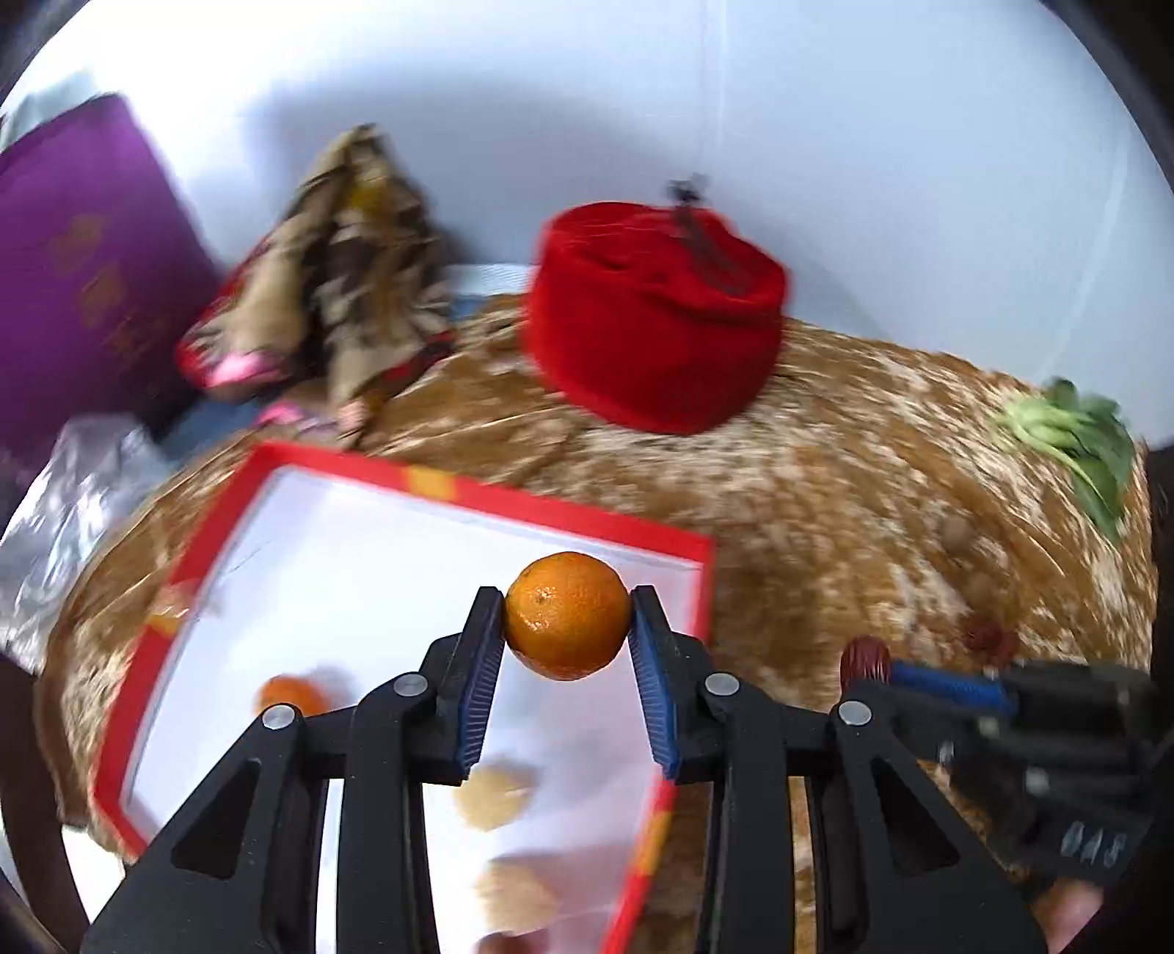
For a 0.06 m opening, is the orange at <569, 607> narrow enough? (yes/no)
yes
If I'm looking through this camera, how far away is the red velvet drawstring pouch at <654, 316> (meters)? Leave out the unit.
0.211
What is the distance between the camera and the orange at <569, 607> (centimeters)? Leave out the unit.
10.4
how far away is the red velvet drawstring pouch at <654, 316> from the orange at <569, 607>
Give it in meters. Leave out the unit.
0.160
